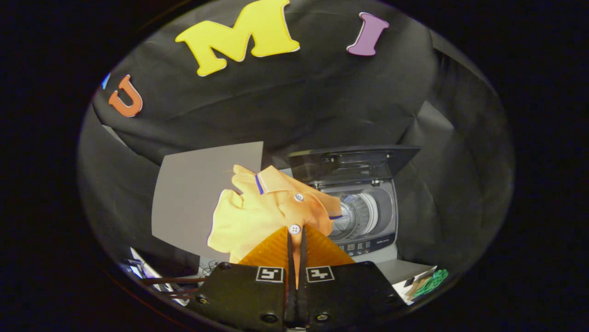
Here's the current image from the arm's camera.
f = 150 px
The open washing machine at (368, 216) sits 0.468 m from the camera.
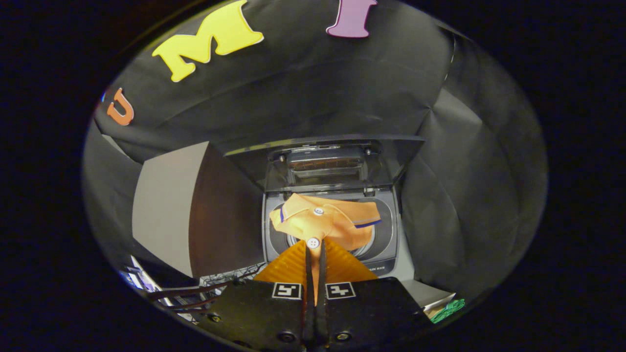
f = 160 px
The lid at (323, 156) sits 0.254 m from the camera.
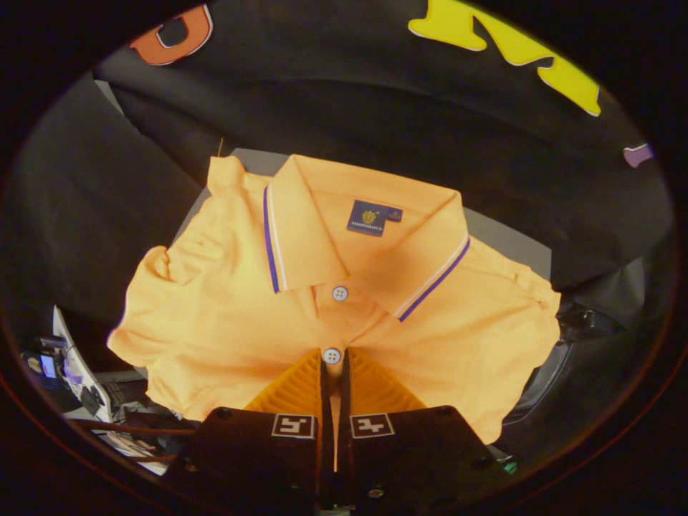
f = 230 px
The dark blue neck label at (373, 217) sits 0.163 m from the camera.
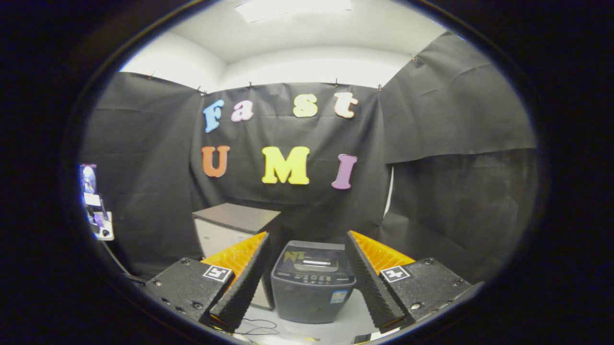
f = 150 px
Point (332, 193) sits 1.100 m from the camera.
